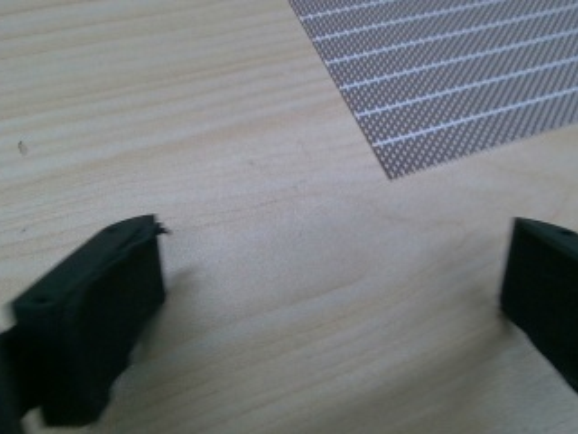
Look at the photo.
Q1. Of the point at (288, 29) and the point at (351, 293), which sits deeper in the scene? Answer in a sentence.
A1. Between the point at (288, 29) and the point at (351, 293), the more distant from the lens is the point at (288, 29).

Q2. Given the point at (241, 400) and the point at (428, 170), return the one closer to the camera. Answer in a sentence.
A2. Between the point at (241, 400) and the point at (428, 170), the one more in the foreground is the point at (241, 400).

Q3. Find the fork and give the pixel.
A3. I can't tell, because I don't see any fork.

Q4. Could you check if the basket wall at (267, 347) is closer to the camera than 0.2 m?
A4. I can't see the basket wall here.

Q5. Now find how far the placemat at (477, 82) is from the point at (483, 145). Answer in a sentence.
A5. The 3D distance between the point at (483, 145) and the placemat at (477, 82) comes to 0.03 m.

